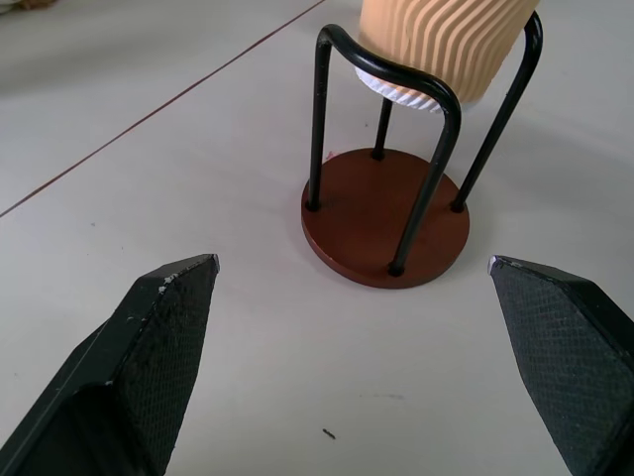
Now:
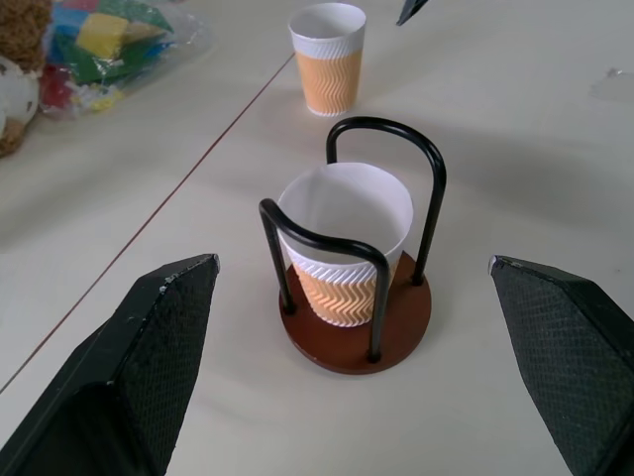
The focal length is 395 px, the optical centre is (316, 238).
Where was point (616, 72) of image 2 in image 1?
out of view
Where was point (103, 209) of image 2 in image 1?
[129, 78]
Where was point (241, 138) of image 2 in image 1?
[289, 40]
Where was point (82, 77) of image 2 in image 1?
out of view
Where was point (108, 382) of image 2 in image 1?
on the gripper
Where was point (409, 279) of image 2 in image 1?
[448, 205]
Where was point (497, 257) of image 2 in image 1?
on the gripper
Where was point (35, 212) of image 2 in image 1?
[55, 67]
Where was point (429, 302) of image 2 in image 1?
[467, 230]
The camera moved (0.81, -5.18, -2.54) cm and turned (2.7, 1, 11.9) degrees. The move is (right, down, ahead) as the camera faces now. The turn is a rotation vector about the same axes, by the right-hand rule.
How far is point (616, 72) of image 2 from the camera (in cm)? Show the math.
Match in image 1: out of view, so can't triangulate
Estimated depth: about 40.2 cm
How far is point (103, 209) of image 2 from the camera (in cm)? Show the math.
Match in image 1: (129, 78)
Lens distortion: small
Corrected for the turn = (129, 78) rotated by (-2.7, -1, -11.9) degrees = (97, 140)
Parallax in y = 140 - 209 = -69 px
Pixels from centre = 140 - 238 = -98 px
Depth = (focal length * move down - pixels from centre * move ahead) / parallax = (395 * (-5.18) - (-98) * (-2.54)) / (-69) = (-2046.1 - 248.92) / (-69) = -2295.02 / (-69) = 33.3 cm
